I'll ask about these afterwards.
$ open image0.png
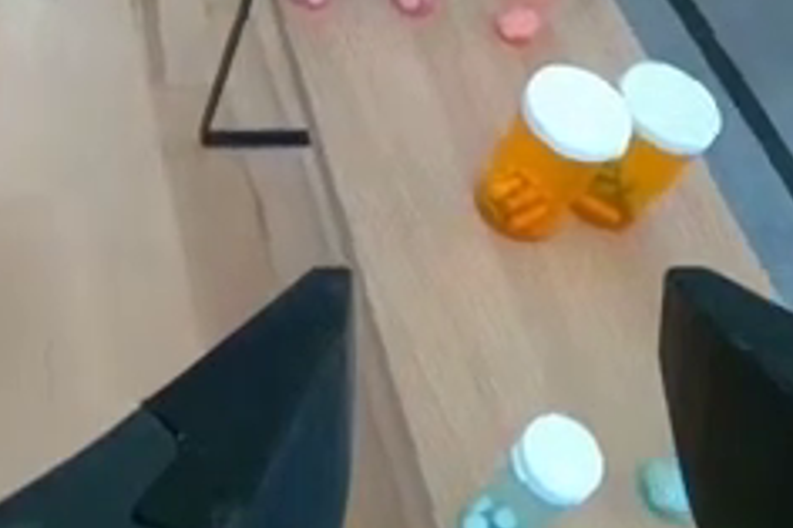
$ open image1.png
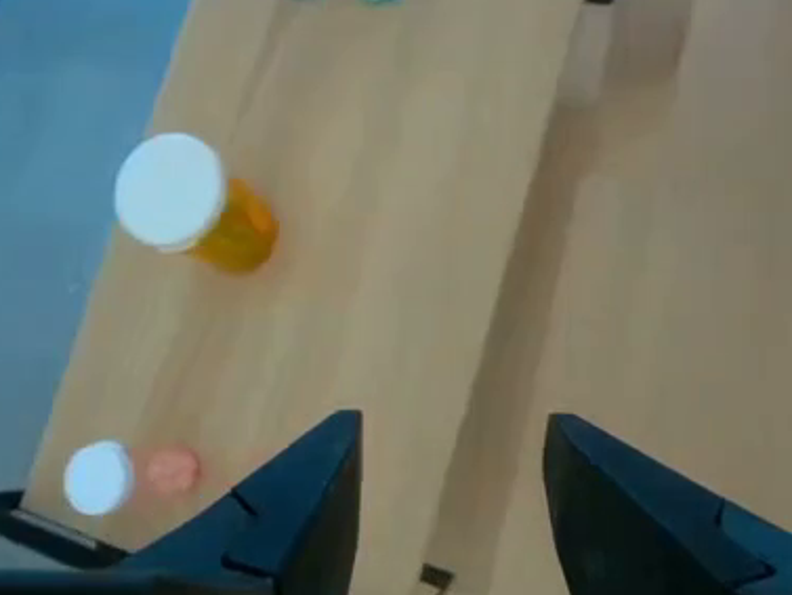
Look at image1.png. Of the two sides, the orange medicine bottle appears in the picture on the left.
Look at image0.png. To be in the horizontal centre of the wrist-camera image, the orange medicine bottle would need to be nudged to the left.
